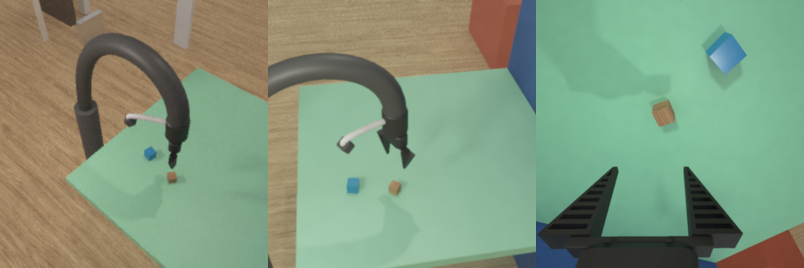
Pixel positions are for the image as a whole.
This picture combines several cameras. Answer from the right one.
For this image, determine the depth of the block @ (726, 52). About 18.2cm.
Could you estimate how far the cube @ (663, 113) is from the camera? About 23.2cm.
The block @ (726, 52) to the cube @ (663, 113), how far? About 10.6cm.
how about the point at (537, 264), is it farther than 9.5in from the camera Yes.
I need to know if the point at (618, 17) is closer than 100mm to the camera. No.
